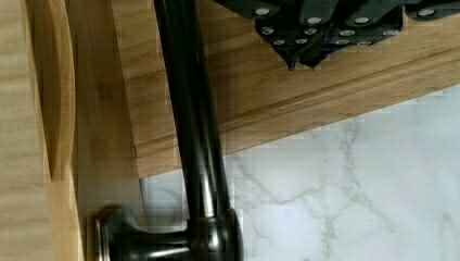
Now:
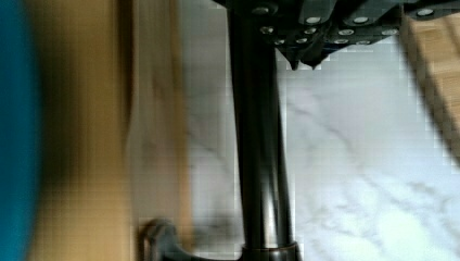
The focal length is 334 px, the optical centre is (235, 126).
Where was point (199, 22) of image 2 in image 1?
out of view
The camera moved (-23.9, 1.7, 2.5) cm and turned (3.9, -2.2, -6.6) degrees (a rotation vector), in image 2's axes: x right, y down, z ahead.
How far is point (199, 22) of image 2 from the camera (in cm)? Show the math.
In image 1: out of view, so can't triangulate
Estimated depth ≈ 24.4 cm
